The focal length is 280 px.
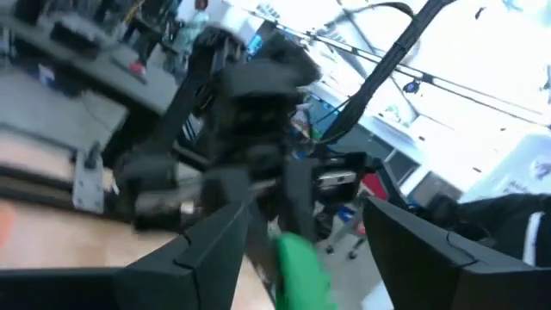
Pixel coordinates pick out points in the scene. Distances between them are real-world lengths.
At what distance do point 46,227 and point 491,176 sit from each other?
362.1cm

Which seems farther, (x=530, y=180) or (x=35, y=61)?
(x=530, y=180)

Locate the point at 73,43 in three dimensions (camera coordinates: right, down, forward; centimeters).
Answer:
(-55.8, -31.2, 75.3)

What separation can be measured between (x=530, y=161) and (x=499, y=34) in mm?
1298

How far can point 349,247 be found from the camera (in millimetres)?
4098

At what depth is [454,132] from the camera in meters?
4.036

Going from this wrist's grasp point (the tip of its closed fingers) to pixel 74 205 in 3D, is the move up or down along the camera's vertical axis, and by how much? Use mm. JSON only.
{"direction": "down", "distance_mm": 66}

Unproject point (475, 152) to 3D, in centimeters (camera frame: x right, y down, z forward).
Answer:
(272.3, -6.9, 380.1)

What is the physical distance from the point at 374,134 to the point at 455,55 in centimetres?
174.2

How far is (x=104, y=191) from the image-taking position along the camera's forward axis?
56.8cm

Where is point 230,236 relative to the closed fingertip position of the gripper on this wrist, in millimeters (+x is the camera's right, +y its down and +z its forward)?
(-24, 4, -27)

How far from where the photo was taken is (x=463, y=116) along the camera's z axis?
12.974 feet

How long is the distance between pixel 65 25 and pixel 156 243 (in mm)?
634

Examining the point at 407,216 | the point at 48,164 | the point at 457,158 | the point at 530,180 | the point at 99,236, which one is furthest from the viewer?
the point at 457,158

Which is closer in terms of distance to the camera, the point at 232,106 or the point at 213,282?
the point at 213,282

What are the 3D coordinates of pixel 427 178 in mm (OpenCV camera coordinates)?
(2218, 309, 4112)

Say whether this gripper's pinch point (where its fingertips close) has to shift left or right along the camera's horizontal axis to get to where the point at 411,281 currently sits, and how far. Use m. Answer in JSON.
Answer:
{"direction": "right", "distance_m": 0.026}

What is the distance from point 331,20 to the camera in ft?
14.551

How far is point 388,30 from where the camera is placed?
3.811 meters

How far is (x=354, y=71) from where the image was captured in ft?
14.710

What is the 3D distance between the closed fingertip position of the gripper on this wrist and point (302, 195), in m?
0.085

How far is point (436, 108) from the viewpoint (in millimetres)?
4219

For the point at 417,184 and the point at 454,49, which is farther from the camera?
the point at 417,184

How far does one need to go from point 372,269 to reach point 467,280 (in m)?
4.510

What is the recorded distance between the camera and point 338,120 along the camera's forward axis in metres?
0.711

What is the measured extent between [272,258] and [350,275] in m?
3.600

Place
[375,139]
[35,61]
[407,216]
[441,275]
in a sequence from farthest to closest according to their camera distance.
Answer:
[375,139] > [35,61] > [407,216] > [441,275]
